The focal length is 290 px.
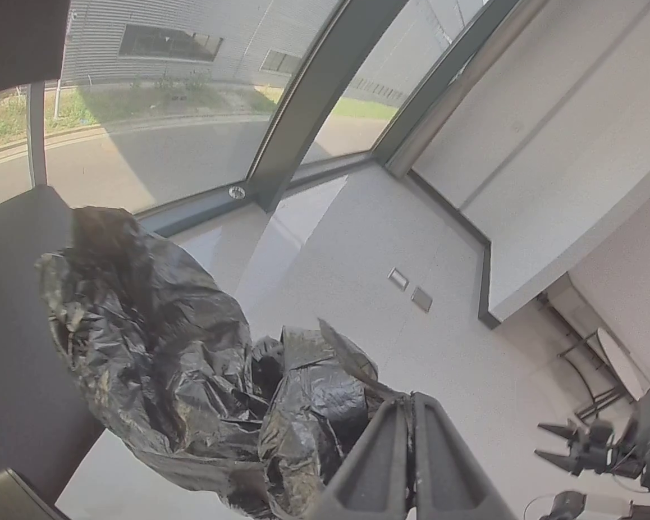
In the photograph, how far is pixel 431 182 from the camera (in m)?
2.61

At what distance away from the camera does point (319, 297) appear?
1.17 metres

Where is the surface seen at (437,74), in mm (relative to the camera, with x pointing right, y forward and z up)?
(833, 1940, 1494)

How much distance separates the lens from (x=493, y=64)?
187.1 centimetres

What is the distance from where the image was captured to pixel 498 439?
3.492ft

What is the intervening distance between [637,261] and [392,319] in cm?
264.8

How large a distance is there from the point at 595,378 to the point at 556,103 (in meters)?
2.76

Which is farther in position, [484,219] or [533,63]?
[484,219]

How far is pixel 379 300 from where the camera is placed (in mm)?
1333

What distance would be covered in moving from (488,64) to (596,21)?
1.13 m

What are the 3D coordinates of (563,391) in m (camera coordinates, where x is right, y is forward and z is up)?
(1.676, 1.562, -1.023)

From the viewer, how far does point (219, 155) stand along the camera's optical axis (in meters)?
1.06

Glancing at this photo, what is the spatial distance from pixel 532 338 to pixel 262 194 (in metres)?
2.17

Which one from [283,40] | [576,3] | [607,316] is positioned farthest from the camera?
[607,316]

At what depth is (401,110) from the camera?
7.242 ft

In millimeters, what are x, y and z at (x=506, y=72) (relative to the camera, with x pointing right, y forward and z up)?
(1458, 1846, 1615)

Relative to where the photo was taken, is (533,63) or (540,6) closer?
(540,6)

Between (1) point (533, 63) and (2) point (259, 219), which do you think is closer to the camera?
(2) point (259, 219)

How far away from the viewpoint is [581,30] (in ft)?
4.37

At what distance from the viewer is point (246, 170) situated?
50.01 inches

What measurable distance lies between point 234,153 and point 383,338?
3.149 feet

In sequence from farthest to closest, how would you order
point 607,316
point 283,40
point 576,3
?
point 607,316
point 576,3
point 283,40

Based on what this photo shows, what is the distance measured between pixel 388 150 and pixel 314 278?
1.73 metres
